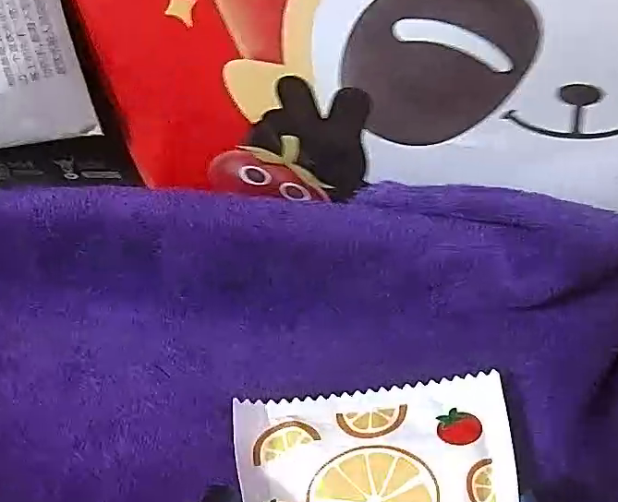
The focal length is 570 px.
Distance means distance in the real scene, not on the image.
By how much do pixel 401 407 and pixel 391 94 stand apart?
0.070m

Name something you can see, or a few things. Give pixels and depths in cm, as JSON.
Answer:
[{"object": "red panda bag", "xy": [552, 3], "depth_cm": 8.8}]

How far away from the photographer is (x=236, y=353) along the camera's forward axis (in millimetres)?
141

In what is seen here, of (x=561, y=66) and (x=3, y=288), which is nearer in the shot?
(x=561, y=66)

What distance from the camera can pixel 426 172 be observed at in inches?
4.83

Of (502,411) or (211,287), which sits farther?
(211,287)

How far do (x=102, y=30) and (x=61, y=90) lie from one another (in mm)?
24

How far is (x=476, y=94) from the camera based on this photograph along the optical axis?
10.6cm

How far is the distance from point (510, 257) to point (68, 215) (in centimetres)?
11.0

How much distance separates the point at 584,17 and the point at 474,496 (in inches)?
3.96

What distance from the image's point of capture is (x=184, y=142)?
0.140 m

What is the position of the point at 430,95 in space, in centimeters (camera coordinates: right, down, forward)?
(2.3, -3.2, 11.0)

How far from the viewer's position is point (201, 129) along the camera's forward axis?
5.32 inches

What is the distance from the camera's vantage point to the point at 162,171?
0.151 meters

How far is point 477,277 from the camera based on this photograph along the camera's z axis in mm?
122

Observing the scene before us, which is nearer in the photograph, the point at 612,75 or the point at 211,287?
the point at 612,75

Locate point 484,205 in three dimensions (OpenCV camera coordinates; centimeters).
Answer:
(3.7, -1.1, 11.9)

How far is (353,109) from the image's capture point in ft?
0.386
